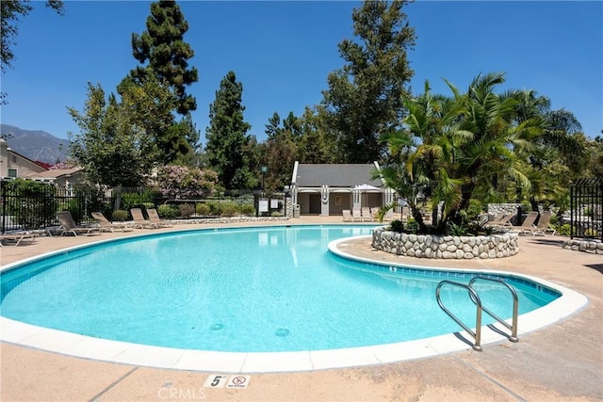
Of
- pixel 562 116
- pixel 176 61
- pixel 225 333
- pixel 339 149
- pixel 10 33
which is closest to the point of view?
pixel 225 333

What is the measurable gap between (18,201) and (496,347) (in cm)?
2107

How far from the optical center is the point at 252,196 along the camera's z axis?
30500 millimetres

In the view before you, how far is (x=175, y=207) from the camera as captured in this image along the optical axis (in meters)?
24.8

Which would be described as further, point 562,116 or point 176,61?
point 176,61

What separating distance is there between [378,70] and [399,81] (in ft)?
11.1

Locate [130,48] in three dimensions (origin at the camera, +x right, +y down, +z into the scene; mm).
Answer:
(-17187, -15340, 32781)

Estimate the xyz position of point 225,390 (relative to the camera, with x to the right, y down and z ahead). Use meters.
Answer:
(-0.75, 1.87, 3.21)

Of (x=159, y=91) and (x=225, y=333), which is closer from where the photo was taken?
(x=225, y=333)

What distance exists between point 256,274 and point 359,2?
43.6 meters

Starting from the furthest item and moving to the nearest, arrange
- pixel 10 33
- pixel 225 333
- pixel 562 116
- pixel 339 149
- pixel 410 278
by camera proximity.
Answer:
pixel 339 149
pixel 562 116
pixel 10 33
pixel 410 278
pixel 225 333

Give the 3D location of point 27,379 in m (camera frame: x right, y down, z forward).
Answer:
(-2.86, 1.87, 3.41)

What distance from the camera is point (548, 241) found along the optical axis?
48.0ft

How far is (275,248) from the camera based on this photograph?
1504cm

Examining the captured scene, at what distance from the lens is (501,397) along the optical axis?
311 centimetres

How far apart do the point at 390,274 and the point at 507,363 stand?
607 centimetres

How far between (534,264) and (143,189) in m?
24.5

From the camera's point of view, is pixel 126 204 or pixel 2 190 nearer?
pixel 2 190

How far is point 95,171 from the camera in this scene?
20.4m

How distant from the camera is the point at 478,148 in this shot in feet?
35.4

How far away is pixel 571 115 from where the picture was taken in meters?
20.2

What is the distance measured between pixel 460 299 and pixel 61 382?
7450 millimetres

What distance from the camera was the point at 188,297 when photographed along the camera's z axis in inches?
306
